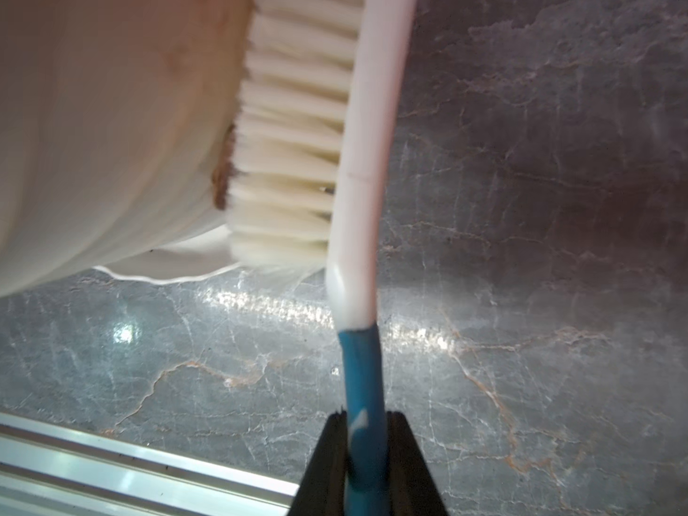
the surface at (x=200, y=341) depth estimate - 198 millimeters.
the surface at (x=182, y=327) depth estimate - 198 millimeters.
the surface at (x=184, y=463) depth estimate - 218 millimeters.
